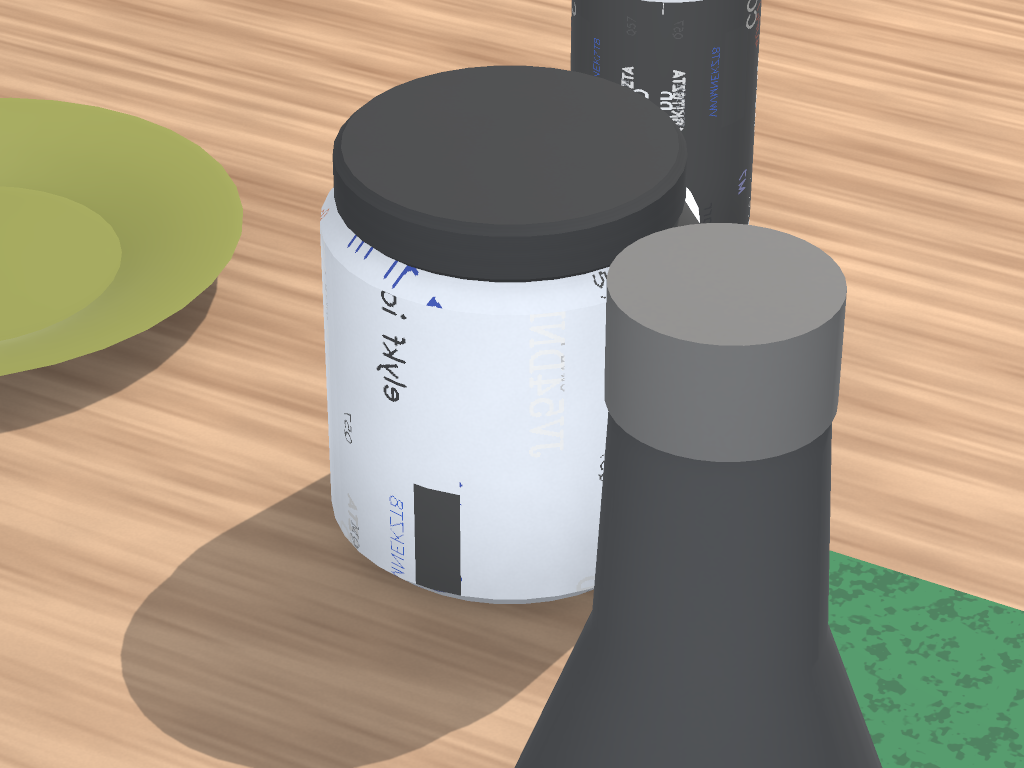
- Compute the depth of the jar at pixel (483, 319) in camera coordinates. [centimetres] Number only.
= 62.1
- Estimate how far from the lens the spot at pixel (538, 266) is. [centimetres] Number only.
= 61.7
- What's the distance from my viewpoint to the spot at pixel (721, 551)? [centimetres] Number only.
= 35.2
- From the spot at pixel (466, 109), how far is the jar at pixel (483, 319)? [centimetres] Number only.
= 6.4
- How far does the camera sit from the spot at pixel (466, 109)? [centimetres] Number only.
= 66.0
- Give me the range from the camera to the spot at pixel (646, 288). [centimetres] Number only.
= 34.6
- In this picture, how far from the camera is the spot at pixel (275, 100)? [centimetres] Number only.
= 89.4
